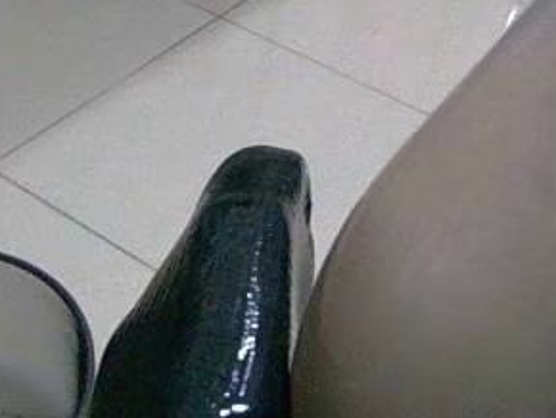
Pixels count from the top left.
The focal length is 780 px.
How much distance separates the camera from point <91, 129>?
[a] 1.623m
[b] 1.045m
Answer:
b
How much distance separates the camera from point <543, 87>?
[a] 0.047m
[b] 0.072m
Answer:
b
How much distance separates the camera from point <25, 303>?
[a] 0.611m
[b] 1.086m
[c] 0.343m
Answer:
a
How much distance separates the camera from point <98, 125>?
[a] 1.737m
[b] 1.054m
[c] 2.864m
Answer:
b
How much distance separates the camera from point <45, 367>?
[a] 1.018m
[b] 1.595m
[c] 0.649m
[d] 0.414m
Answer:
c
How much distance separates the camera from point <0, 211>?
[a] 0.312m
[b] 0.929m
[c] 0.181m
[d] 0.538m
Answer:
b
